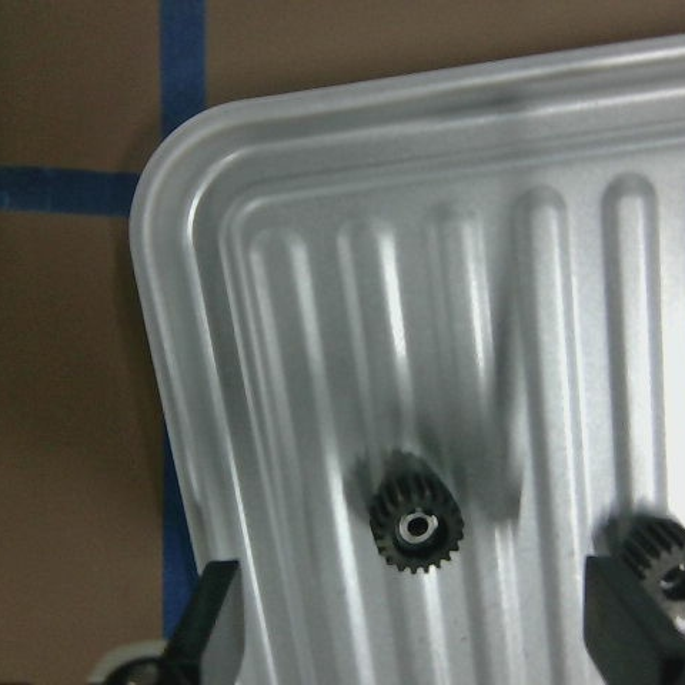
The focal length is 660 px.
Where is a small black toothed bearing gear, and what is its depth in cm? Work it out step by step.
Location: (417, 520)
Edge pixels: (399, 472), (431, 566)
Apparent size = sqrt((431 - 399)^2 + (566 - 472)^2) = 99 px
True size ≈ 2.3 cm
Depth = focal length * true size / apparent size = 660 * 2.3 / 99 = 15.3 cm
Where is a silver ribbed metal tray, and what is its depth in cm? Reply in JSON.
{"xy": [527, 271], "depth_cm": 15.6}
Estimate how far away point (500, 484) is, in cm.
16.8
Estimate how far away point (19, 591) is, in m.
0.175
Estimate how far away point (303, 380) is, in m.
0.162
